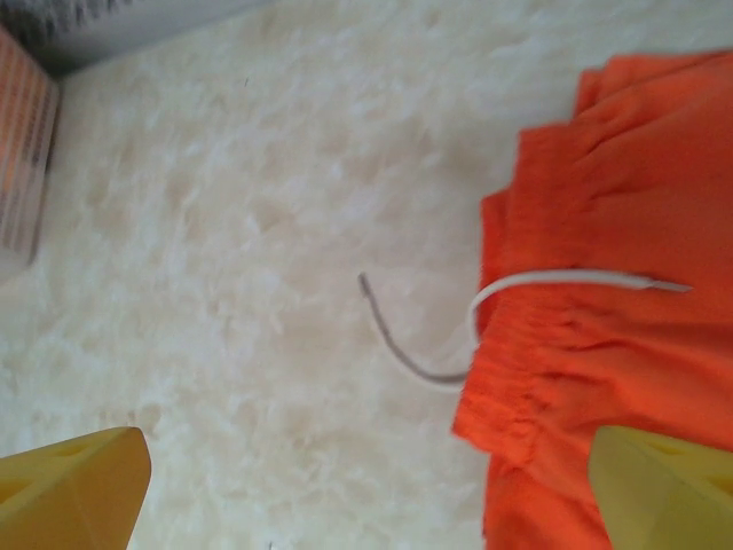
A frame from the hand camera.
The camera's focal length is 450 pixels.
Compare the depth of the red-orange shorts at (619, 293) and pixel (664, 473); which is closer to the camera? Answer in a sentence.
Of pixel (664, 473) and the red-orange shorts at (619, 293), the one nearer the lens is pixel (664, 473).
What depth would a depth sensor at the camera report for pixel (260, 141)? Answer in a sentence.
Pixel (260, 141) lies at roughly 40.7 centimetres from the camera.
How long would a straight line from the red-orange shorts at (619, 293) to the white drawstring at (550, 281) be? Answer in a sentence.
The distance from the red-orange shorts at (619, 293) to the white drawstring at (550, 281) is 3.0 centimetres.
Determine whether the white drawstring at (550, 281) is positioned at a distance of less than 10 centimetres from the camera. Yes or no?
no
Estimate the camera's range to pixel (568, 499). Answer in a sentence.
Relative to the camera, pixel (568, 499) sits at a depth of 20.7 centimetres.
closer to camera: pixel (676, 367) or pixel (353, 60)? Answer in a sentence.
Of the two, pixel (676, 367) and pixel (353, 60), the one nearest the camera is pixel (676, 367).
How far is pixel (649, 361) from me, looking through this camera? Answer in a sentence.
Pixel (649, 361) appears at a camera distance of 19.4 centimetres.
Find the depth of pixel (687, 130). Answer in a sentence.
Along the camera's viewing axis, pixel (687, 130) is 20.3 centimetres out.
